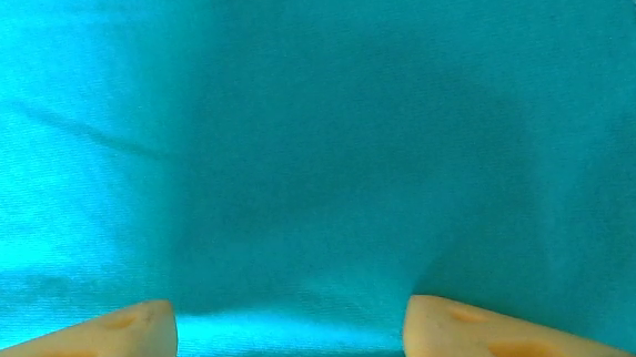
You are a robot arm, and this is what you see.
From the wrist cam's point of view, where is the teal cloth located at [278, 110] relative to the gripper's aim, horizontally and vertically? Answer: Needs 0.3 centimeters left and 4.1 centimeters up to point at the teal cloth.
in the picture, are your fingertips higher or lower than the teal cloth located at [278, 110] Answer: The fingertips are lower in the picture.
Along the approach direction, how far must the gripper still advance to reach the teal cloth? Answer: About 1.8 centimeters.
